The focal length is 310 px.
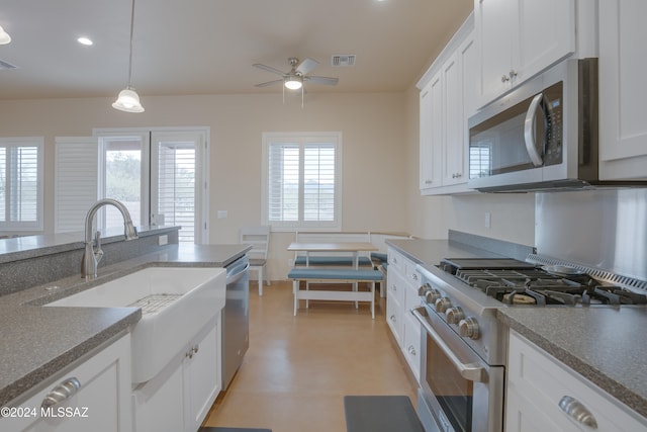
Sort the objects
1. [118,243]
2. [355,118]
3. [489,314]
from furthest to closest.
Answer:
[355,118] → [118,243] → [489,314]

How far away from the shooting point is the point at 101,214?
5.02 m

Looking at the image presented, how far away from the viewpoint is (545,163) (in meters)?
1.15

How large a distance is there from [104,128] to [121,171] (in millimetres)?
738

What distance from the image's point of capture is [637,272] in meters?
1.16

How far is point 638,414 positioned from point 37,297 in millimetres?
1701

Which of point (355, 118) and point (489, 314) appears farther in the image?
point (355, 118)

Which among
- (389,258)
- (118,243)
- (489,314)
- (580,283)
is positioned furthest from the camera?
(389,258)

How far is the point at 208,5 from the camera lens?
2.79 metres

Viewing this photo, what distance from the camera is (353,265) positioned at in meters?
3.86

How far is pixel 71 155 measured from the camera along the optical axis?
5062 millimetres

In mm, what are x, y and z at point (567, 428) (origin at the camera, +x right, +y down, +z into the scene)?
(576, 501, 732)

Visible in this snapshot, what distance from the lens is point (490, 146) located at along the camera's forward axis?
1592 millimetres

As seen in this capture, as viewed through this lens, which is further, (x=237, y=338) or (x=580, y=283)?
(x=237, y=338)

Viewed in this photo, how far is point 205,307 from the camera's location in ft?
4.93

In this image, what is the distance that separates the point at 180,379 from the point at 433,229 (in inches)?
120

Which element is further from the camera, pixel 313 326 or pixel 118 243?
pixel 313 326

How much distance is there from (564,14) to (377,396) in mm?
2176

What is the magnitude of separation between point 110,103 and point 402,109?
4718 millimetres

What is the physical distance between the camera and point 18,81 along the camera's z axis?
440 centimetres

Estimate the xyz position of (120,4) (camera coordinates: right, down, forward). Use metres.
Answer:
(-1.82, -1.90, 2.79)

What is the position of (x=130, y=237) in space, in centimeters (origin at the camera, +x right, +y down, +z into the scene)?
(-86, 9, 138)

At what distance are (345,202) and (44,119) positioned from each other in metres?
5.11
